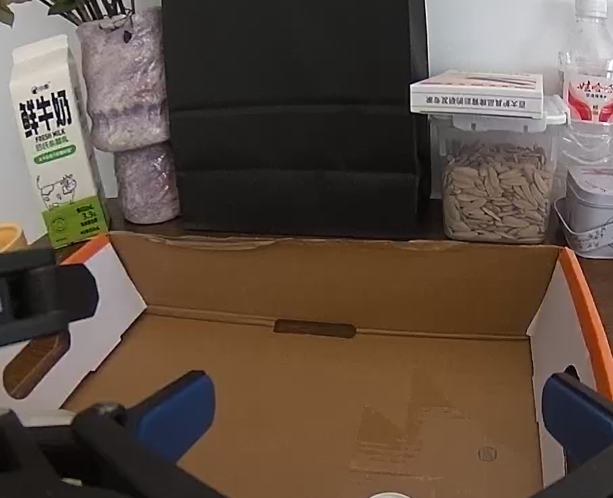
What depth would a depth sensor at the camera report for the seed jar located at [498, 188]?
about 41.0 centimetres

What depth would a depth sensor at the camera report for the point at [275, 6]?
about 41.7 centimetres

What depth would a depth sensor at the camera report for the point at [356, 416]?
about 27.2 centimetres

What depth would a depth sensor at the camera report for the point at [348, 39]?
about 40.5 centimetres

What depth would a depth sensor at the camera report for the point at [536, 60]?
about 45.3 centimetres

